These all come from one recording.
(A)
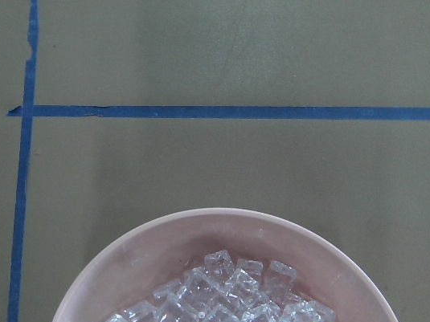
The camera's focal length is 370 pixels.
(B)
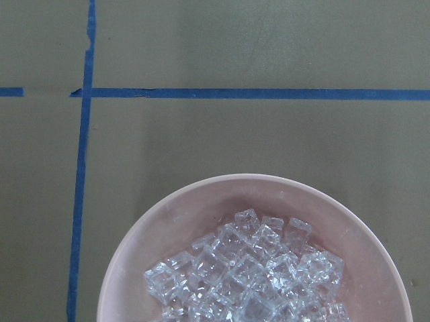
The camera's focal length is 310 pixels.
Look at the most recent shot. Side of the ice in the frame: right.
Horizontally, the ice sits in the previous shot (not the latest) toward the right.
